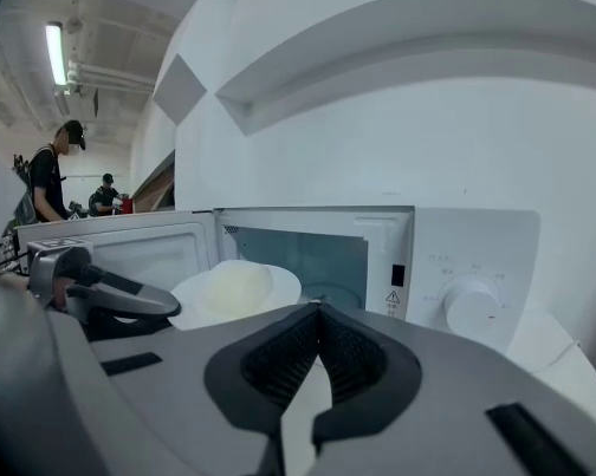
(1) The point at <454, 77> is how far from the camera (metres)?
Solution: 0.224
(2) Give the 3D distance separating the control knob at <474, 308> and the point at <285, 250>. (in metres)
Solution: 0.471
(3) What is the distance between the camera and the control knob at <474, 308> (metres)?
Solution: 0.086
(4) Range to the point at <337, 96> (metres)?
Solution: 0.425
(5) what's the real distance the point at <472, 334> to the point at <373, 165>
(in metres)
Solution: 0.421
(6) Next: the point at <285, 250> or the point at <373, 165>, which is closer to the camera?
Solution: point at <373, 165>
